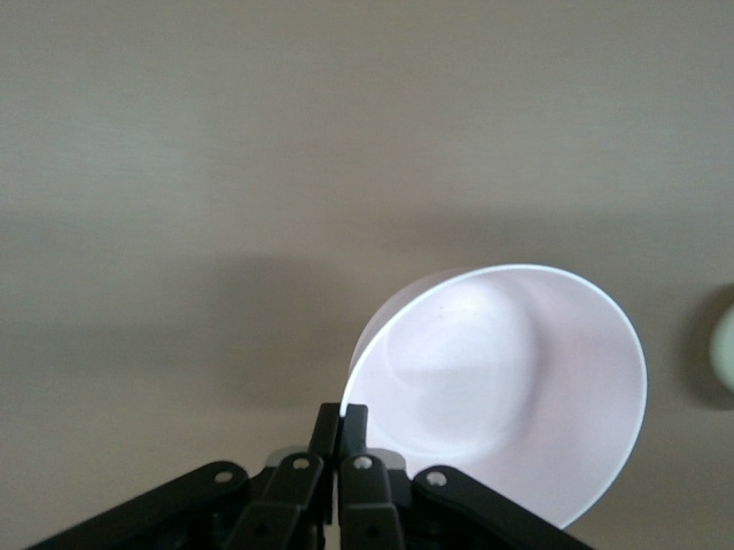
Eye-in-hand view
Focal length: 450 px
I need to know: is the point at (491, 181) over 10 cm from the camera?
yes
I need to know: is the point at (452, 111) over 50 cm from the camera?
no
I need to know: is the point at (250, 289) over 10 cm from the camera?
yes
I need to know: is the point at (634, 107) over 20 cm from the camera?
yes
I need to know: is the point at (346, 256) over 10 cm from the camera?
yes
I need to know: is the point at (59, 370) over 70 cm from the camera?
no
